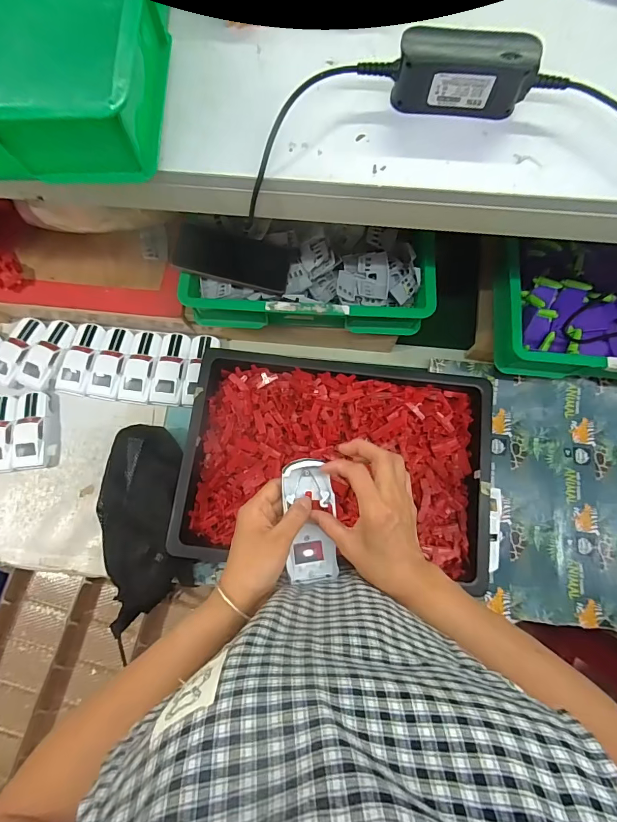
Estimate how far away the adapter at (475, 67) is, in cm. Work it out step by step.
Edge pixels: (398, 64), (538, 75)
Physical size ≈ 13.1 cm
Apparent size = √((538 − 398)² + (75 − 64)²) = 140 px
Focal length ≈ 400 px
Distance from the camera = focal length × physical size / apparent size = 400 × 13.1 / 140 = 37.4 cm
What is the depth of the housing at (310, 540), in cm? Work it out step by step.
Edge pixels: (305, 458), (313, 582)
Physical size ≈ 13.2 cm
Apparent size = √((313 − 305)² + (582 − 458)²) = 124 px
Distance from the camera = focal length × physical size / apparent size = 400 × 13.2 / 124 = 42.6 cm
